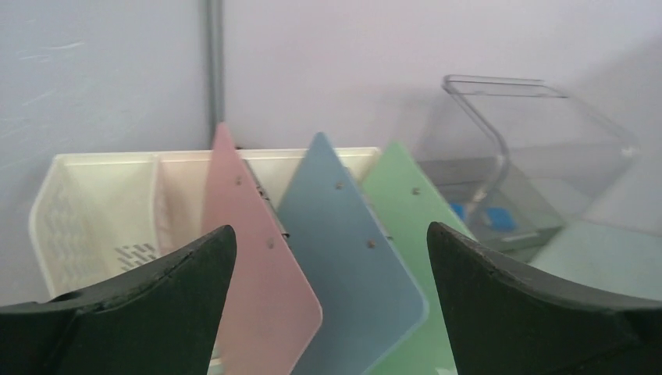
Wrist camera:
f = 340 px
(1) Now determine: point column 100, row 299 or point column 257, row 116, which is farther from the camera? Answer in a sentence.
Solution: Comparing point column 257, row 116 and point column 100, row 299, the more distant object is point column 257, row 116.
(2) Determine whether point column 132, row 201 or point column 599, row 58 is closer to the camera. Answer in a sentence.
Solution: Of point column 132, row 201 and point column 599, row 58, nearest the camera position is point column 132, row 201.
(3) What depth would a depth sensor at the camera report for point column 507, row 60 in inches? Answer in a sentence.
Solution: Along the camera's viewing axis, point column 507, row 60 is 24.5 in out.
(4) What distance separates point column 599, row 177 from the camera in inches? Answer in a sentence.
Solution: The depth of point column 599, row 177 is 19.1 in.
